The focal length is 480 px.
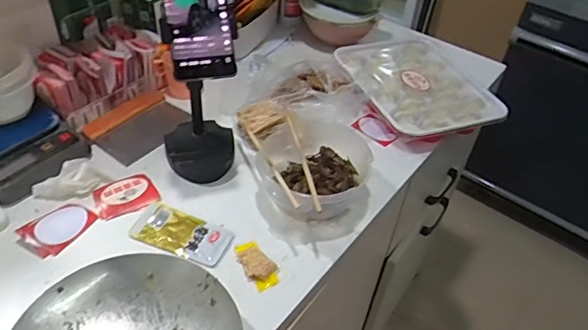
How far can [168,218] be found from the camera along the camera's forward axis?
0.630 meters

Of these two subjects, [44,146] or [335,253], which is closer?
[335,253]

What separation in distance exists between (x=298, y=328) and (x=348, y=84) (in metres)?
0.630

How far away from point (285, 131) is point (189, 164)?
14.6 cm

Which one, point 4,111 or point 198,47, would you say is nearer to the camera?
point 198,47

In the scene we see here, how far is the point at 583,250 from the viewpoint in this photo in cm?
164.9

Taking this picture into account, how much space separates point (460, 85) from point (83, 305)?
71.6cm

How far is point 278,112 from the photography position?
28.45 inches

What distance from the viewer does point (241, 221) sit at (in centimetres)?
64.2

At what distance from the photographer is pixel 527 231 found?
1.781 meters

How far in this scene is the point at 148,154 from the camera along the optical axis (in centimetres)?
72.2

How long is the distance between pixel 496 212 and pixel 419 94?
3.748ft

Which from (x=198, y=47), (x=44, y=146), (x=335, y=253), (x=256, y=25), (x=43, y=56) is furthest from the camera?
(x=256, y=25)

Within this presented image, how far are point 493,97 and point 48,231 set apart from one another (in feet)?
2.360

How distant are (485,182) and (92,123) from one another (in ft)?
4.722

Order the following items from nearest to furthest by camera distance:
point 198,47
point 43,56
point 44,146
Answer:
1. point 198,47
2. point 44,146
3. point 43,56

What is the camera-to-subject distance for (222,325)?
497 millimetres

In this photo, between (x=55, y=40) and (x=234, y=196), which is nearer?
(x=234, y=196)

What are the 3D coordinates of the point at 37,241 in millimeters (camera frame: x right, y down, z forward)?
(-310, 93, 580)

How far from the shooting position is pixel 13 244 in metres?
0.587

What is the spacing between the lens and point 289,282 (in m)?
0.581

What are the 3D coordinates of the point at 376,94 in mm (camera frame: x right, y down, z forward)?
(139, -120, 809)

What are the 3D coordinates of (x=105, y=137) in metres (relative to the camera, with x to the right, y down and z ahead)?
(-0.317, -0.046, 0.806)
